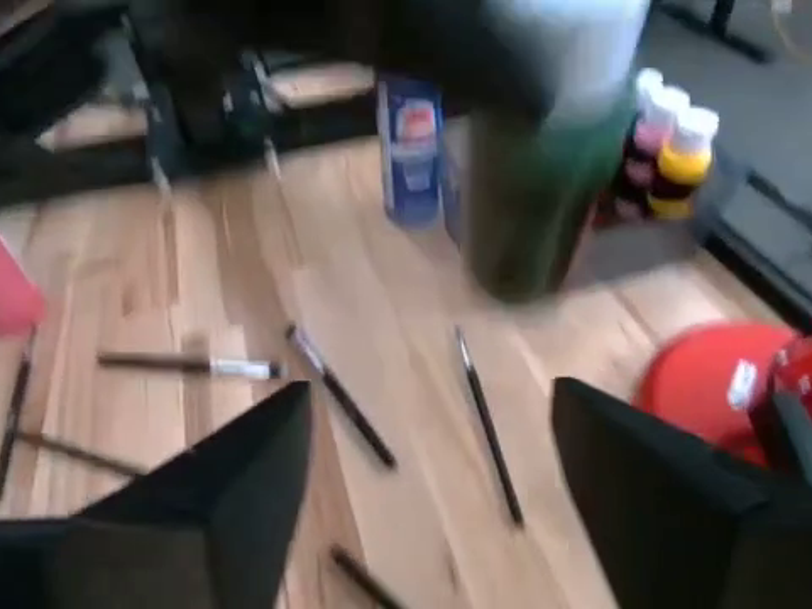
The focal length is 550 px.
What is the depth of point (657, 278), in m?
0.416
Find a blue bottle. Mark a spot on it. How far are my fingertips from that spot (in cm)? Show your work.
Where the fingertips would meet: at (443, 398), depth ~ 10.9 cm
Blue bottle: at (410, 110), depth ~ 40.0 cm
Ahead = object depth - fingertip depth = 40.0 - 10.9 = 29.1 cm
Right of the fingertips ~ 0.4 cm
Down from the fingertips ~ -16.1 cm
Distance = sqrt(ahead**2 + right**2 + down**2) = sqrt(29.1**2 + 0.4**2 + (-16.1)**2) = 33.3 cm
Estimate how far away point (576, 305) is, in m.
0.401
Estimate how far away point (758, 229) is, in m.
1.748
